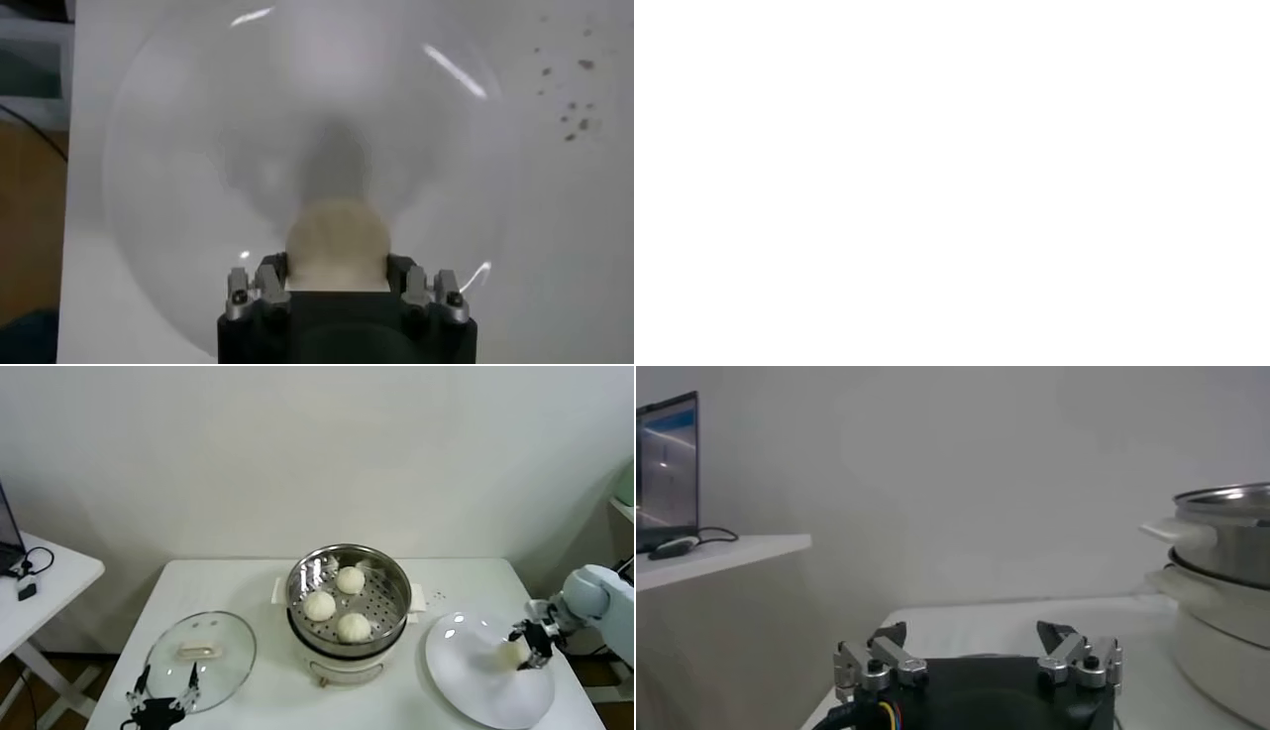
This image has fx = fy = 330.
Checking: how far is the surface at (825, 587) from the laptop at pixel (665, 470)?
14.7 inches
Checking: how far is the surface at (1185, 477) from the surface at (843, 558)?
28.8 inches
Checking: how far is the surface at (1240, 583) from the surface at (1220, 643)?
2.9 inches
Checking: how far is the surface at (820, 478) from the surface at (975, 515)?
14.0 inches
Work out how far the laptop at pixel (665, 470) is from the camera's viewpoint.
23.8 inches
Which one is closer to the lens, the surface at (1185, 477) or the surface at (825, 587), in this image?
the surface at (1185, 477)
